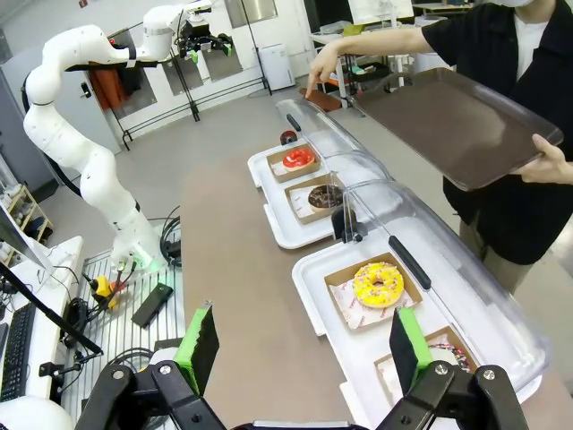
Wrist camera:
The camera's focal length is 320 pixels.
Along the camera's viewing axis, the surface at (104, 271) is 101cm out.
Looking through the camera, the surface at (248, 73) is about 402cm away.
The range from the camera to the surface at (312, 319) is 56cm.
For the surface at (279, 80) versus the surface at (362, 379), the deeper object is the surface at (279, 80).
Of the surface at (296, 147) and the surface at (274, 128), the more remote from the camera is the surface at (274, 128).
